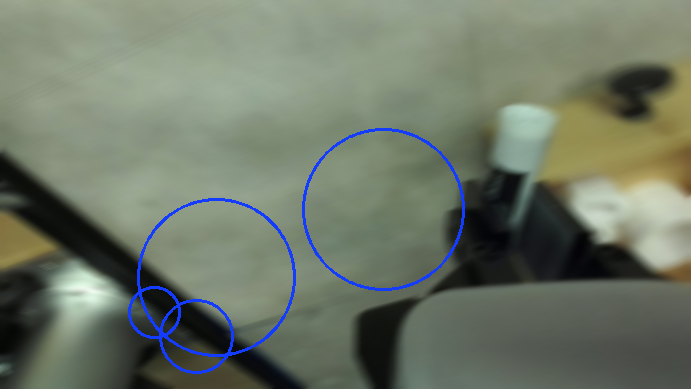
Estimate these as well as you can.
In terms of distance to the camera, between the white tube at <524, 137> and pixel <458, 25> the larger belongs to pixel <458, 25>.
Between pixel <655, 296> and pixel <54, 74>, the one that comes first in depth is pixel <655, 296>.
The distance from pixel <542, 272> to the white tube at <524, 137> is 4.9 cm.
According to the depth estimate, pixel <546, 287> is 8.2 cm from the camera.
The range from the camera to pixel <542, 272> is 13.6 cm.
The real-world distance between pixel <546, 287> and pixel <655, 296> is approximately 2.1 cm.
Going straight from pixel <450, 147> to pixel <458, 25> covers 8.8 cm.
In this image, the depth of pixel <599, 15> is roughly 22.5 cm.
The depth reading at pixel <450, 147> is 28.3 cm.
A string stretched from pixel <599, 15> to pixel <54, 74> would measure 31.8 cm.
